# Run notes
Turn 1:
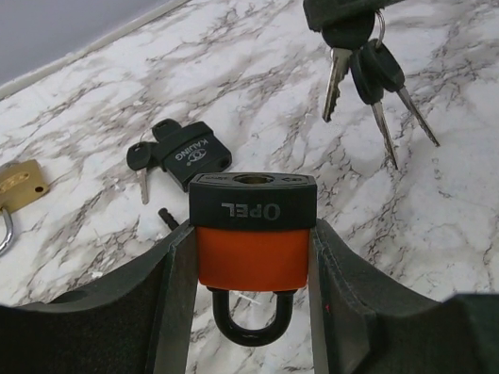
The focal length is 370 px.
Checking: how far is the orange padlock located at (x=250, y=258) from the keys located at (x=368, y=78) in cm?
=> 8.6 cm
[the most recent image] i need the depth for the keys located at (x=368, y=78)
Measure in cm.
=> 14.7 cm
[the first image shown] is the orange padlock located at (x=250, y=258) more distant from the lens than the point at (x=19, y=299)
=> No
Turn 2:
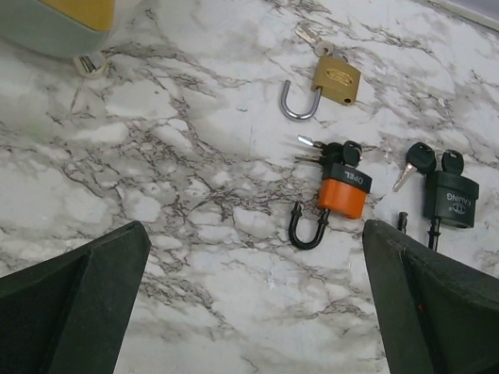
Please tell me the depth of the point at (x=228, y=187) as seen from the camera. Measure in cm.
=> 32.8 cm
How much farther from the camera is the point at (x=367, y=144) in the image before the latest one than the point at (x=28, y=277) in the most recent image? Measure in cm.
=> 24.3 cm
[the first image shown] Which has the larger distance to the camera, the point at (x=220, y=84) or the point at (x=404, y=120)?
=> The point at (x=220, y=84)
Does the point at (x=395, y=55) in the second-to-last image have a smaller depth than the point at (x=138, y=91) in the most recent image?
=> No
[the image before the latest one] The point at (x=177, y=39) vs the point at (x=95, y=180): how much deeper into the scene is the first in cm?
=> 13.0 cm
